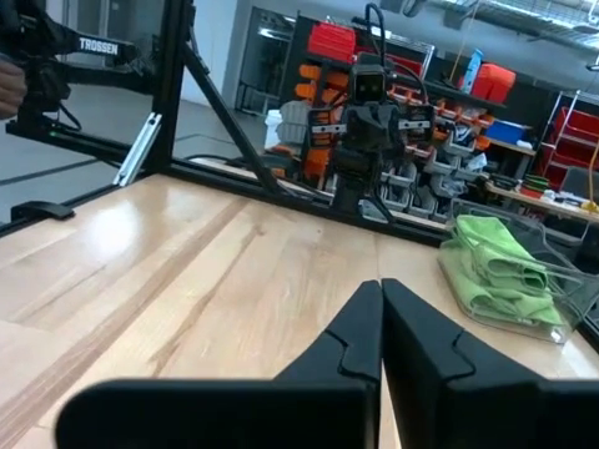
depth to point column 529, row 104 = 4.393 metres
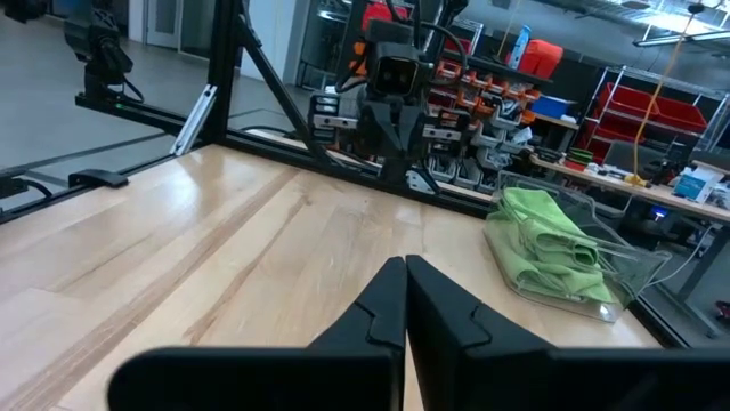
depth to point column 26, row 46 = 4.565 metres
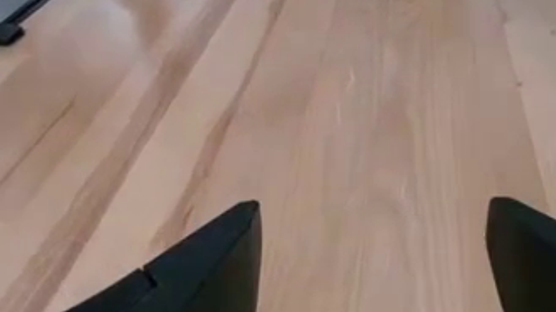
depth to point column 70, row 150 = 0.351 metres
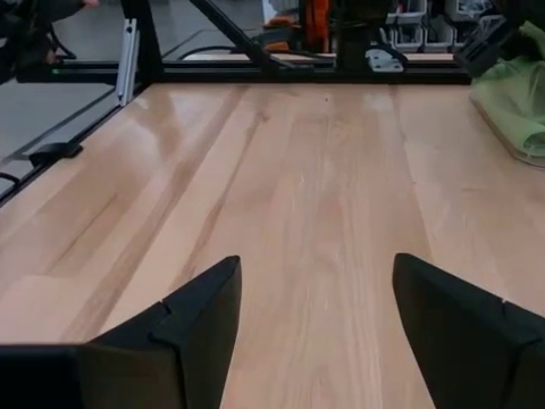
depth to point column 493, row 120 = 0.452 metres
